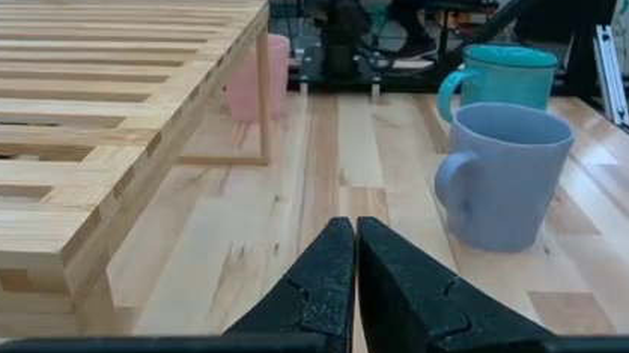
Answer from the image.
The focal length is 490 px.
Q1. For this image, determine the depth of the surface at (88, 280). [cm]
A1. approx. 12 cm

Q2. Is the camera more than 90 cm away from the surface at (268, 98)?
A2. nope

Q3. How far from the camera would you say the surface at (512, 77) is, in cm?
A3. approx. 55 cm

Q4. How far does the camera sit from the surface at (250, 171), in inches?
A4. approx. 21 in

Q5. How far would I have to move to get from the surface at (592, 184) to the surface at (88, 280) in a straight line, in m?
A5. approx. 0.55 m

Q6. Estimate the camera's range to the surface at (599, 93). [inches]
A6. approx. 30 in

